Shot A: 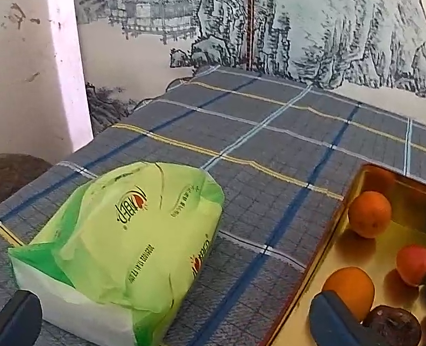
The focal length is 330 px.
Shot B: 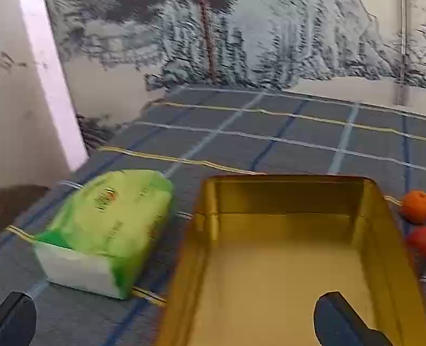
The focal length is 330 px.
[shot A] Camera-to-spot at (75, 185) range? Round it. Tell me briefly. 31 cm, roughly.
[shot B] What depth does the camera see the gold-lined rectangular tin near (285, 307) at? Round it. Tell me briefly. Estimated at 25 cm.
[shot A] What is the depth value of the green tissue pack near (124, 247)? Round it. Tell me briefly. It's about 17 cm away.
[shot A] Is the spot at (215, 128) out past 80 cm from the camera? No
